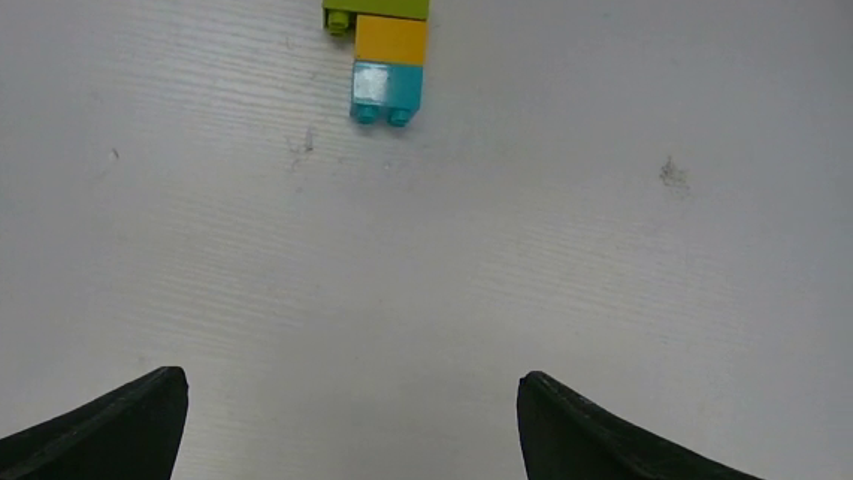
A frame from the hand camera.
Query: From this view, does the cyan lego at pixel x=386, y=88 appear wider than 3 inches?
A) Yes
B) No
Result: B
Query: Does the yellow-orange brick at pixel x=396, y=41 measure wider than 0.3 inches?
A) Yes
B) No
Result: A
